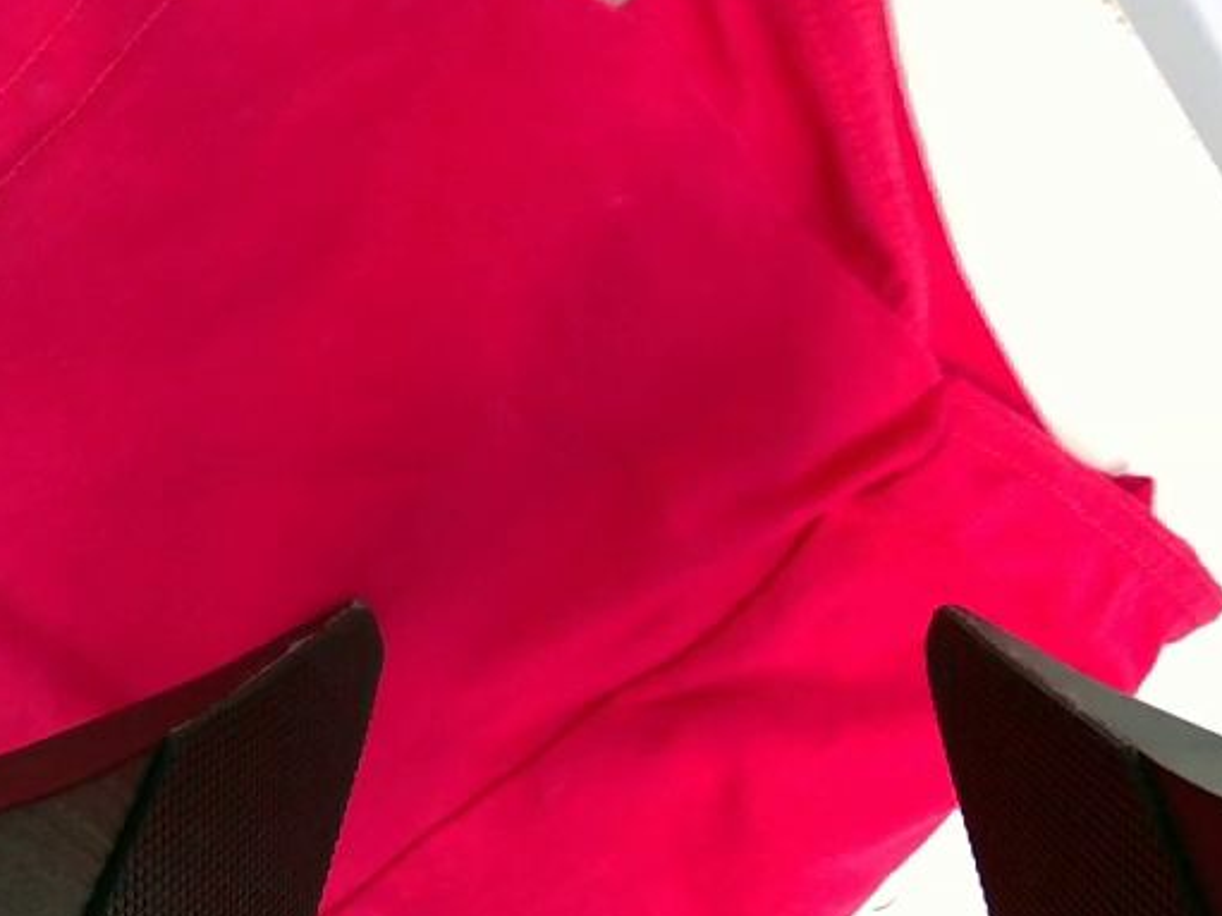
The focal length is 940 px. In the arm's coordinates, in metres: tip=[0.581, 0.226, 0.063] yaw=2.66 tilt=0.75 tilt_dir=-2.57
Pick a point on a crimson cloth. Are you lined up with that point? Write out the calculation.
Crimson cloth: pixel (486, 304)
Going straight down, the gripper lands at: (566, 558)
Offset right in the picture ≈ -0.014 m
Offset up in the picture ≈ 0.049 m
Picture right, in the arm's axes = (cos(yaw), sin(yaw)) = (cos(2.66), sin(2.66)) = (-0.886, 0.463)
Picture up, in the arm's axes = (-sin(yaw), cos(yaw)) = (-0.463, -0.886)
Move = offset right · picture right + offset up · picture up = -0.014 · (-0.886, 0.463) + 0.049 · (-0.463, -0.886) = (-0.010, -0.050) m
Goal = tip + move = (0.581, 0.226) + (-0.010, -0.050) = (0.571, 0.176) m
Distance to move = √((-0.010)² + (-0.050)²) = 0.051 m
Lined up (within 0.02 m)? 0.051 ≥ 0.02, so no
